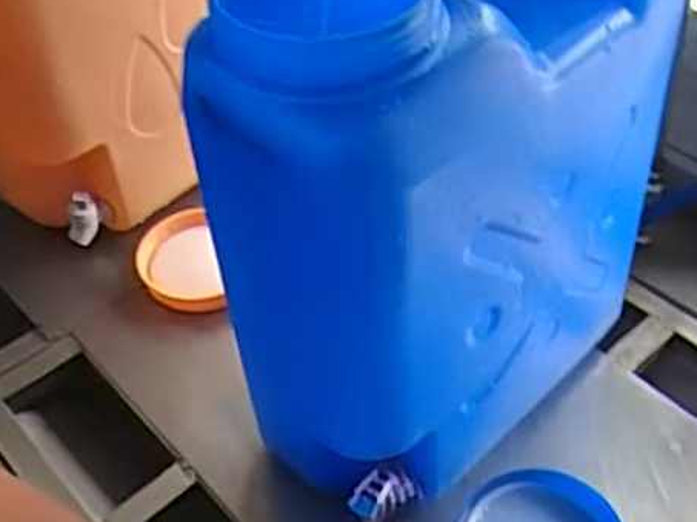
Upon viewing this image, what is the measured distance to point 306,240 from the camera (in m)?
0.518

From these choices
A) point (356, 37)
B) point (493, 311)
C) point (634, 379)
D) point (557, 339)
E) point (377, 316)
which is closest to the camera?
point (356, 37)

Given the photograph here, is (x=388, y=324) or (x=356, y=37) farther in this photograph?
(x=388, y=324)

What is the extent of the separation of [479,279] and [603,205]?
0.141 metres

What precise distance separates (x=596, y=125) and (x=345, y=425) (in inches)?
9.86

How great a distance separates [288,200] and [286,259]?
0.196ft

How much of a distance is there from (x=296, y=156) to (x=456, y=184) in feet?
0.279

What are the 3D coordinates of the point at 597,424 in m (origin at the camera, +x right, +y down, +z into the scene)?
(0.208, 0.136, 0.772)

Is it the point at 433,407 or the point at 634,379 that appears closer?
the point at 433,407

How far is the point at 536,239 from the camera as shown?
22.75 inches

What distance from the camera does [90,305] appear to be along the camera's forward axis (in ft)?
2.902

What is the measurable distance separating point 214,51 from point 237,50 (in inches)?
0.69

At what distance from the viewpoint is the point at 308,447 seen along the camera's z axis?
669mm

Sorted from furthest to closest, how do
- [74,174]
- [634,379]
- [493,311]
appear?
[74,174] > [634,379] > [493,311]

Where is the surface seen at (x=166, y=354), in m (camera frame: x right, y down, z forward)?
(-0.162, 0.083, 0.847)

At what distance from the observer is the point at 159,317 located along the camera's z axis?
86.8cm

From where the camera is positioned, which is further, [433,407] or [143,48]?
[143,48]

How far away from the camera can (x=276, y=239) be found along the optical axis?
54.5 centimetres

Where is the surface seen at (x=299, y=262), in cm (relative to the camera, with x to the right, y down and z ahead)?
(-2.8, 0.1, 53.9)

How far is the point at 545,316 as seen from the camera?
2.125 ft

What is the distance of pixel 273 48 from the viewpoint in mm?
440

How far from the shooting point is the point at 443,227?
48.9cm

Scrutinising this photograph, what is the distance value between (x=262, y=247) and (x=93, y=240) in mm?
399
